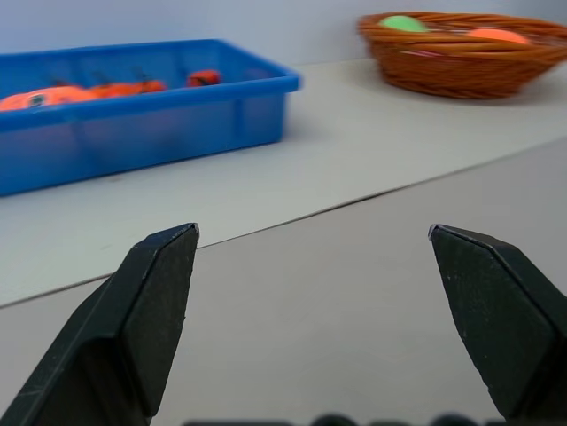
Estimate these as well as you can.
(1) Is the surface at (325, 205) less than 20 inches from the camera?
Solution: yes
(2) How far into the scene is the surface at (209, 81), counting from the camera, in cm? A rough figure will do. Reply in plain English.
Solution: The surface at (209, 81) is at a depth of 37 centimetres.
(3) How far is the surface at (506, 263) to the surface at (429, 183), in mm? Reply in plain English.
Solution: The real-world distance between the surface at (506, 263) and the surface at (429, 183) is approximately 182 millimetres.
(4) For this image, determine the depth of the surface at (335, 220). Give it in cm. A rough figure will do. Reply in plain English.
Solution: The surface at (335, 220) sits 21 centimetres from the camera.
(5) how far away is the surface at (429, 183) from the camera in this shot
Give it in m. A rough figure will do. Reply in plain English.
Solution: The z-distance from the camera to the surface at (429, 183) is 0.24 metres.
